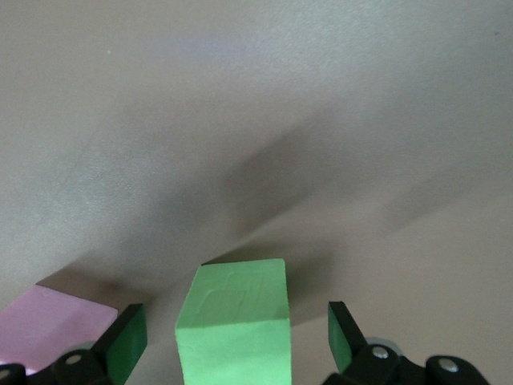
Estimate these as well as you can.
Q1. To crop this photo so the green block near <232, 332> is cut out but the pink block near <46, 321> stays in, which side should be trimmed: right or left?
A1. Right.

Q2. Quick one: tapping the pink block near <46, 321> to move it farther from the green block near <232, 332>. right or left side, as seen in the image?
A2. Right.

